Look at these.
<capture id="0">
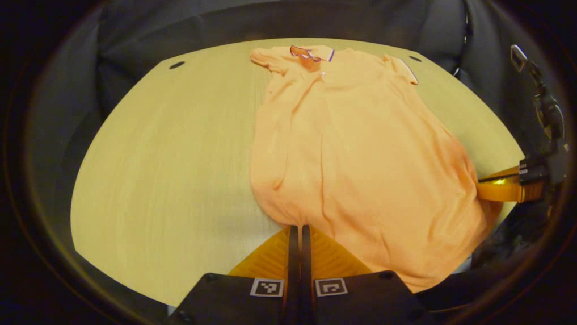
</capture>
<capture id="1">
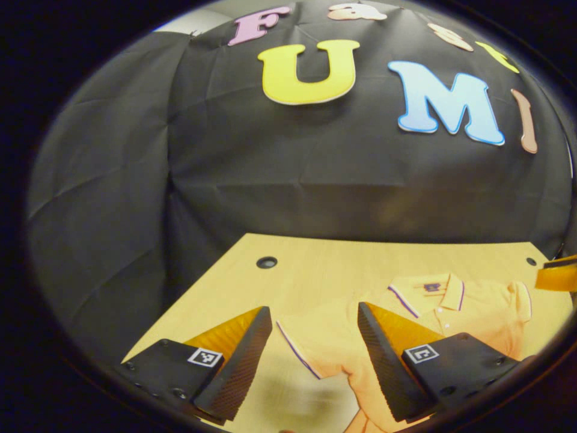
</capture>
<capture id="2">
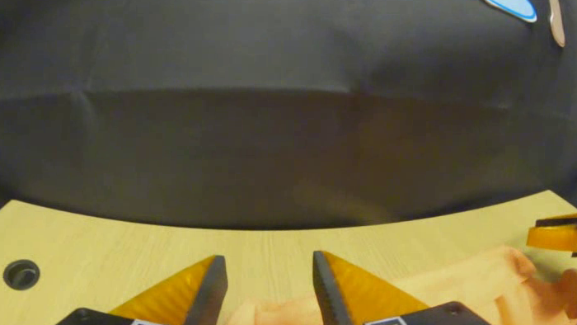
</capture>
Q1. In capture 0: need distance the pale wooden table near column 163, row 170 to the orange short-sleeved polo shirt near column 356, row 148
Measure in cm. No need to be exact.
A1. 25

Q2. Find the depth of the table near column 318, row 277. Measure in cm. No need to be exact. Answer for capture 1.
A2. 40

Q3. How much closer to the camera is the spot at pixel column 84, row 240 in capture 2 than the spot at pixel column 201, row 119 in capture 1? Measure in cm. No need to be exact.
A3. 41

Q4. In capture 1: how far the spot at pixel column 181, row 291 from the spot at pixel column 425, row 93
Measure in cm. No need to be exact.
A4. 138

